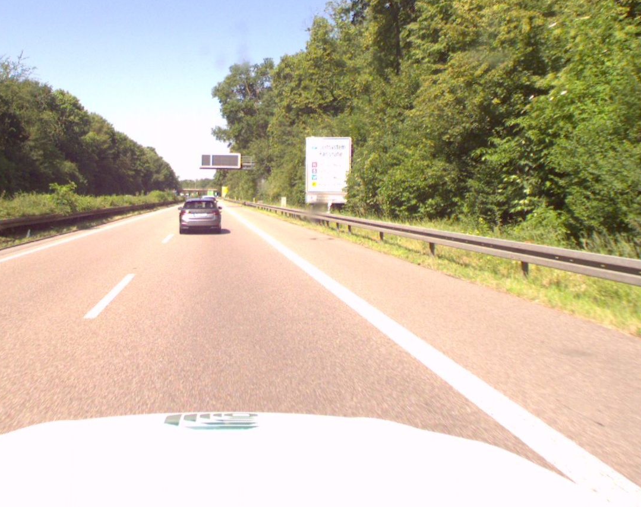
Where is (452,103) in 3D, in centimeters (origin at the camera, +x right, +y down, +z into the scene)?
(356, -421, 1702)

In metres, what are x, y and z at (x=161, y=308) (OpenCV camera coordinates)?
(-2.16, 0.73, 7.56)

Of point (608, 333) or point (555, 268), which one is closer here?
point (608, 333)

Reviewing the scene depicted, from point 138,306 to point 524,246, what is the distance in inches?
246

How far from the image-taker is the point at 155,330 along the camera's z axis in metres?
6.47

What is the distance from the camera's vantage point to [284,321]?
709 centimetres

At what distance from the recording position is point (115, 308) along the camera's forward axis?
24.6 feet

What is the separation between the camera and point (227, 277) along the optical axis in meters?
10.6

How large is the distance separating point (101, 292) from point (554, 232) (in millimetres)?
9756

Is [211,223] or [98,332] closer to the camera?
[98,332]

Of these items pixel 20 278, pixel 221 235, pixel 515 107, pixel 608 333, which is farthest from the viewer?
pixel 221 235

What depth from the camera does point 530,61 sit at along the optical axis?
1576 cm

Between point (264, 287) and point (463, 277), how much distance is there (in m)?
3.68

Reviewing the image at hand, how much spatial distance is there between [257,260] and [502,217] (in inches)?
296

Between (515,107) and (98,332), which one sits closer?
(98,332)

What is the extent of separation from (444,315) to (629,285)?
2.95 meters

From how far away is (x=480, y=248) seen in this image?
11647 millimetres

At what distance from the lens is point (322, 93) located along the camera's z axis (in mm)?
55223

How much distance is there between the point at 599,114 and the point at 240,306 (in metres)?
9.51

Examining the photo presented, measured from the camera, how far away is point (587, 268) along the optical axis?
28.4ft

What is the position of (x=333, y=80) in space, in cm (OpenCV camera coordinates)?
(96, -1649, 5574)

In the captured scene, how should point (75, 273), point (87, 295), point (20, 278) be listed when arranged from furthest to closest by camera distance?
point (75, 273) > point (20, 278) > point (87, 295)

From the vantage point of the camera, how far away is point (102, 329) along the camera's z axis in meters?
6.26
